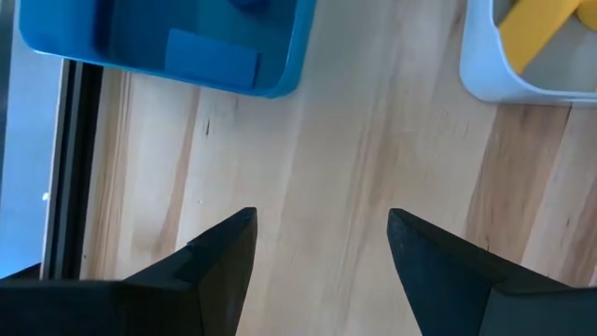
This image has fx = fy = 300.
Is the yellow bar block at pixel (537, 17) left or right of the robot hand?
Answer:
Right, no doubt.
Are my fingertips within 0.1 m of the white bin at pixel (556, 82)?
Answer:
No
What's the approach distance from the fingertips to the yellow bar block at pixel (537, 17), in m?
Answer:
0.107 m along the approach axis.
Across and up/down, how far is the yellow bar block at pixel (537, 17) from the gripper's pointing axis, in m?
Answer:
It's 0.134 m right and 0.081 m up.
